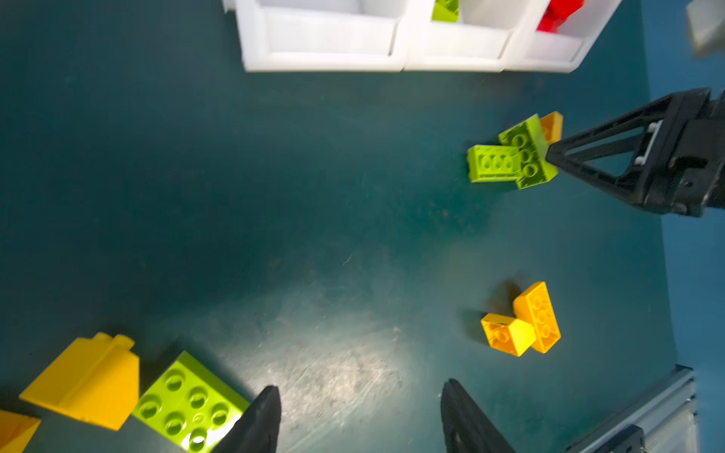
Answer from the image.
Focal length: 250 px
Question: Under the convention that brightness falls off with distance from the lens in a depth image, which object shows up more brightly, the larger yellow lego at x=87, y=387 or the green brick at x=525, y=136? Format: JSON
Answer: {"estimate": "the larger yellow lego"}

Question: Swiping on a touchscreen showing this image from the green brick at x=525, y=136 straight over to the larger yellow lego at x=87, y=387, would the swipe go left or right? Format: JSON
Answer: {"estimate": "left"}

Question: After rotating the picture a whole turn, is the larger yellow lego at x=87, y=387 on the right or left of the green brick at x=525, y=136? Format: JSON
Answer: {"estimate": "left"}

Question: By the rule that equal-sized things look smaller with distance, which of two equal-sized objects at these positions would seem smallest, the green brick at x=525, y=136 or the larger yellow lego at x=87, y=387? Format: JSON
Answer: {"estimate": "the green brick"}

